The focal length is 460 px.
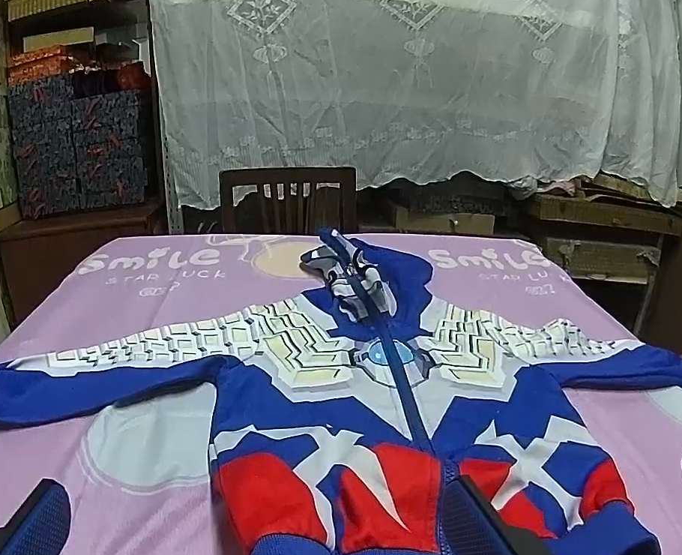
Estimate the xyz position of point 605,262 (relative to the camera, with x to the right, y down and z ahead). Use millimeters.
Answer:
(989, -91, 1518)

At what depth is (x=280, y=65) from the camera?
122.5cm

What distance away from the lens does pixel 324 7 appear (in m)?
1.185

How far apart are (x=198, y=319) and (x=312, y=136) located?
896 mm

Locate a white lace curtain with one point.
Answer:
(404, 30)

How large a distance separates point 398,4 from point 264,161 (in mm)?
651

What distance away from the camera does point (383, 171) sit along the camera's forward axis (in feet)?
4.589

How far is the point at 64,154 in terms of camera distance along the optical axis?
4.525 feet

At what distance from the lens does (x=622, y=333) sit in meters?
0.610

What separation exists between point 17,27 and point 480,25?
5.215ft

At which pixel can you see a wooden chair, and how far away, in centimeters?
[288,197], 125.9 centimeters

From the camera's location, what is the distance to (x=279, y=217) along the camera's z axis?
1351mm

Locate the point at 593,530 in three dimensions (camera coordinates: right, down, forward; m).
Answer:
(0.174, 0.152, 0.236)

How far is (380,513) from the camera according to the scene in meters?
0.269

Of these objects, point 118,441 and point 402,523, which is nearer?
point 402,523

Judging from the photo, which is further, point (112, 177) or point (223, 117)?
point (112, 177)

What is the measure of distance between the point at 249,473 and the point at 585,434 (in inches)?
12.26

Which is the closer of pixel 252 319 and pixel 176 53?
pixel 252 319

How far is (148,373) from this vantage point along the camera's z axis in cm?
42.1
